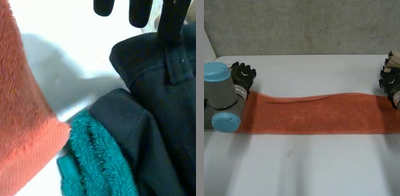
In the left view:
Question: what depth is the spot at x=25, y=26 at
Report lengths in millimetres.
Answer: 212 millimetres from the camera.

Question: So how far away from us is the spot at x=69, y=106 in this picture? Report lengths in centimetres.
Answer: Looks like 22.9 centimetres.

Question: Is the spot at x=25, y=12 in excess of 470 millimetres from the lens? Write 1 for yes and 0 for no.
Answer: 0

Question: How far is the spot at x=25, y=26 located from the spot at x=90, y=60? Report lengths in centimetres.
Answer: Approximately 9.6 centimetres.

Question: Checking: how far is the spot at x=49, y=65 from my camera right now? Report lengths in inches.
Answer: I'd say 8.7 inches.

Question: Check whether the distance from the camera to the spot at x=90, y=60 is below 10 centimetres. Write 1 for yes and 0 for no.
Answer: 0

